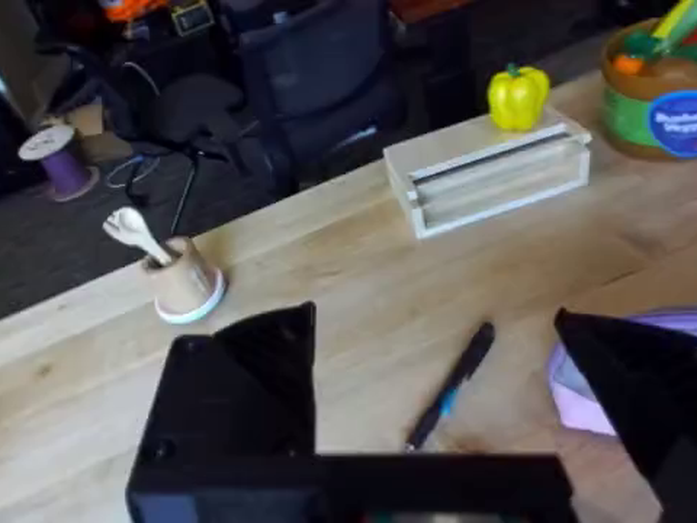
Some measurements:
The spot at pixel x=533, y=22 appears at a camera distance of two hundred thirty-six centimetres.
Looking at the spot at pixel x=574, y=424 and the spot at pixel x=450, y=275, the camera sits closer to the spot at pixel x=574, y=424.
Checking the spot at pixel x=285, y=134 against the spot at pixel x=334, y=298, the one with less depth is the spot at pixel x=334, y=298.
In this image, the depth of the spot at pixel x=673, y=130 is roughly fifty-three centimetres.
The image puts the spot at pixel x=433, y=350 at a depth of forty-five centimetres.
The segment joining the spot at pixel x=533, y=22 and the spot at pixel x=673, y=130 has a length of two hundred eleven centimetres.
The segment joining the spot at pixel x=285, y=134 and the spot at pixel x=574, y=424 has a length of eighty-nine centimetres.
